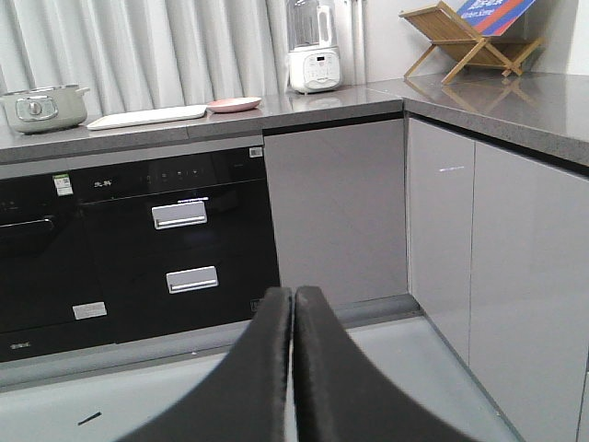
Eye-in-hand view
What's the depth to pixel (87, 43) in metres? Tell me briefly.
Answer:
About 1.87 m from the camera.
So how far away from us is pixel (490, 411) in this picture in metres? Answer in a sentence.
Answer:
That's 1.28 m.
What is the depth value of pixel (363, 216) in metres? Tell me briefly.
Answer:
1.58 m from the camera.
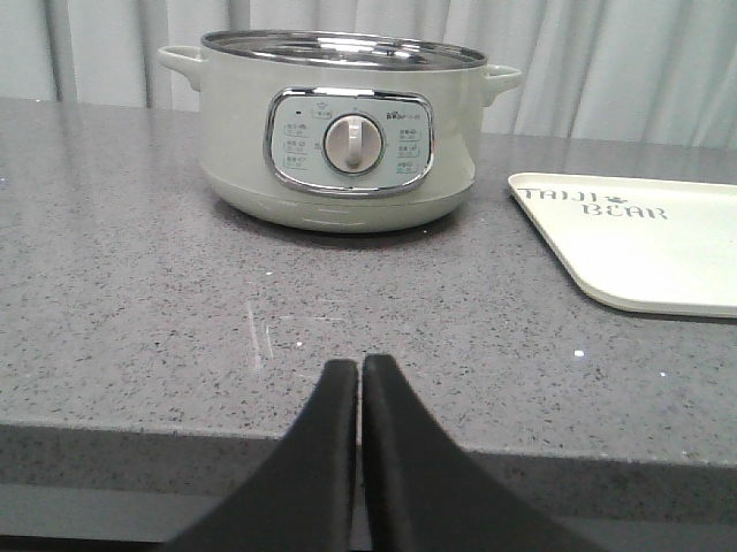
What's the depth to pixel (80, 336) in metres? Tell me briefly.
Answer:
About 0.31 m from the camera.
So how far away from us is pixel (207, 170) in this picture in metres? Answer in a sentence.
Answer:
That's 0.46 m.
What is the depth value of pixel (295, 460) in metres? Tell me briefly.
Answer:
0.08 m from the camera.
